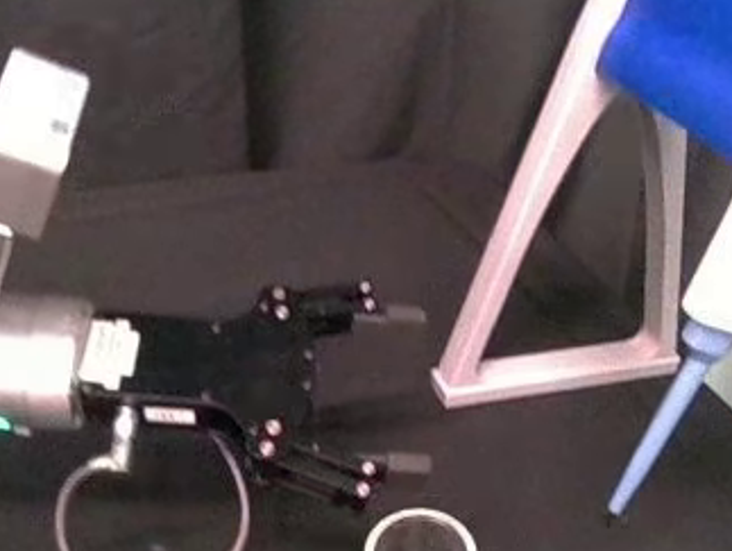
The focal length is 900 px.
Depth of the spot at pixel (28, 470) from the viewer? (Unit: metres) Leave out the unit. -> 0.474
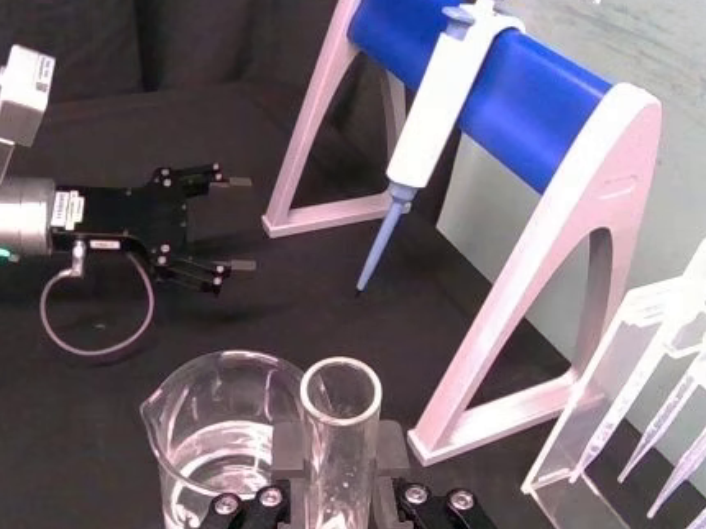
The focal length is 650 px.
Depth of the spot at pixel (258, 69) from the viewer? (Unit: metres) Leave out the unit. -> 0.916
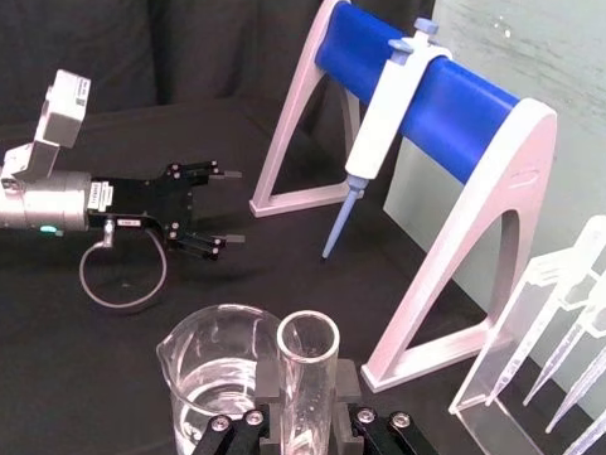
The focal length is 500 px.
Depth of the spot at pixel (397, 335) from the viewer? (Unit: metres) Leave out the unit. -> 0.439
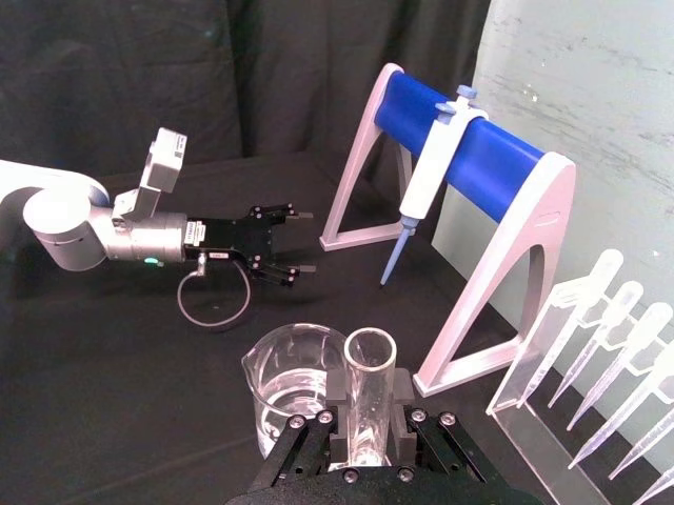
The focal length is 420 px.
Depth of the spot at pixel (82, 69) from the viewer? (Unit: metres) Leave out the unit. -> 0.690
